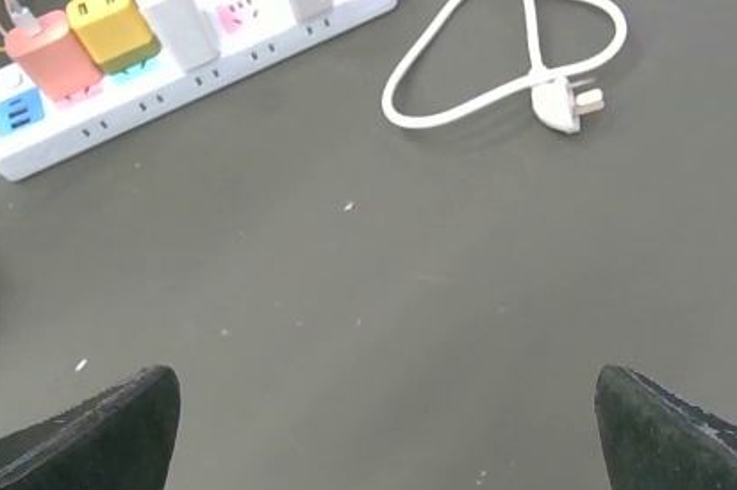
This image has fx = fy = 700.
<question>To bring the yellow plug at pixel x=107, y=22 to the middle of the view, should the viewport pan right or left?</question>
<answer>Left</answer>
<question>Mirror this picture across its vertical midline: is the yellow plug at pixel x=107, y=22 now left or right of centre?</question>
<answer>Right</answer>
